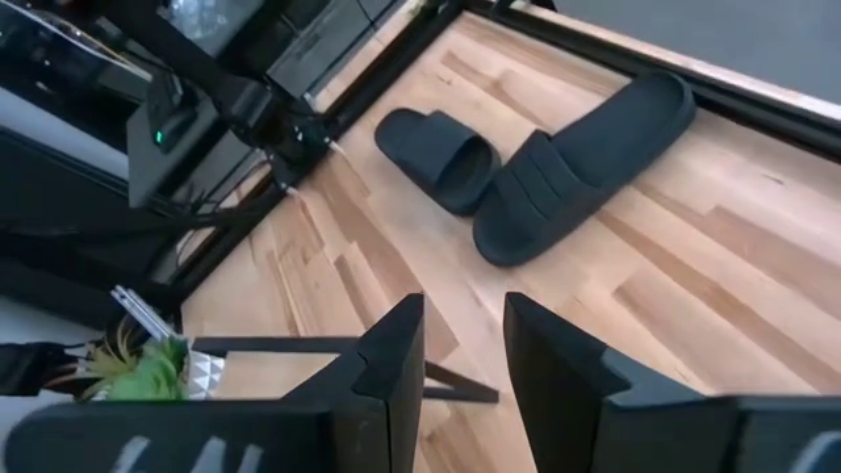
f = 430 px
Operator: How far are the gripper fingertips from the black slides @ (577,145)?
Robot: ~13.7 in.
